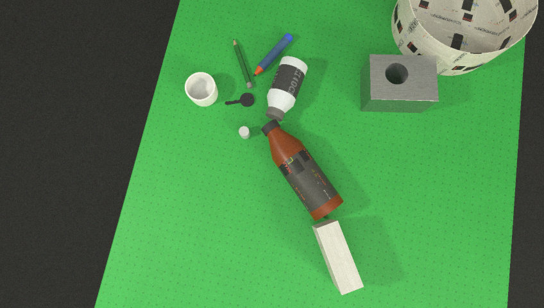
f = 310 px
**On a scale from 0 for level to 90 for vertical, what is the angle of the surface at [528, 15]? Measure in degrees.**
Around 90°

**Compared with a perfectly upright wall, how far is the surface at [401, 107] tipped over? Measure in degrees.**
Around 0°

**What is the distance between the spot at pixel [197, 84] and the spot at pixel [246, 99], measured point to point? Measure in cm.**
Around 9.2cm

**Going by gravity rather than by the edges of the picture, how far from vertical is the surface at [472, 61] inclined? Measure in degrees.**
Around 1°

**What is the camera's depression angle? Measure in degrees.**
Around 80°

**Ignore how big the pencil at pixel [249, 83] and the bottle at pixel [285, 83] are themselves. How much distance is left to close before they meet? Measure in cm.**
Around 3.6cm

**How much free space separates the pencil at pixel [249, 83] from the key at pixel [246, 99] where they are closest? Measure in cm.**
Around 0.7cm

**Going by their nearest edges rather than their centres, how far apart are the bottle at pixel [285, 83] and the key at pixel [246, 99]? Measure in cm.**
Around 2.7cm

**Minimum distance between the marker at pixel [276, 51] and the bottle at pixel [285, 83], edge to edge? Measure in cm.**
Around 1.8cm

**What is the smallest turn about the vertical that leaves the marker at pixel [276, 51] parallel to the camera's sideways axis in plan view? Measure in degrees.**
Around 50°

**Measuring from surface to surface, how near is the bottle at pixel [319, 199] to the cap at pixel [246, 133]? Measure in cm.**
Around 2.1cm

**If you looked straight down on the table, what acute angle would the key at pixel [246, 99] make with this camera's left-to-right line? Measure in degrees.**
Around 18°

